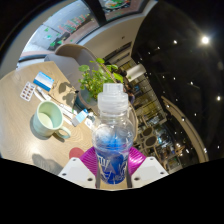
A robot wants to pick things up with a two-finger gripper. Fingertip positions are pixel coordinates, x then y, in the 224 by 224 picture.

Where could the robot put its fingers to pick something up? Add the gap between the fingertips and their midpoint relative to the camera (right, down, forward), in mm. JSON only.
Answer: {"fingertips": [[76, 113], [82, 121]], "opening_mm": 56, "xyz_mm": [-169, 31, 427]}

